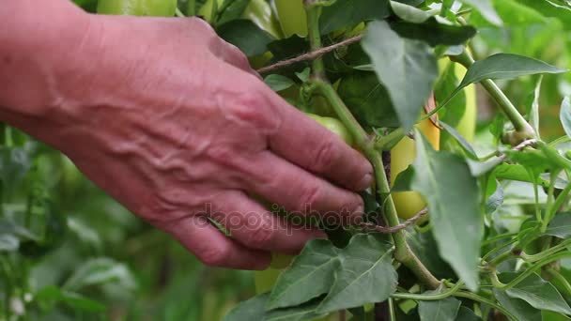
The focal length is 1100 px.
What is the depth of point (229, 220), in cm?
60.2
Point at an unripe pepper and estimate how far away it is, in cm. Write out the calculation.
Location: (284, 259)
Edge pixels: (259, 293), (336, 120)
Apparent size = √((336 - 259)² + (293 - 120)²) = 189 px
Real size ≈ 11.6 cm
Distance = focal length × real size / apparent size = 1100 × 11.6 / 189 = 67.5 cm
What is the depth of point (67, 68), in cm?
56.2
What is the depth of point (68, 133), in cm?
58.7
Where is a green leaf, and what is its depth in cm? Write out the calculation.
Location: (450, 207)
Edge pixels: (420, 132), (476, 288)
Apparent size = √((476 - 420)² + (288 - 132)²) = 166 px
Real size ≈ 7.7 cm
Distance = focal length × real size / apparent size = 1100 × 7.7 / 166 = 51.0 cm
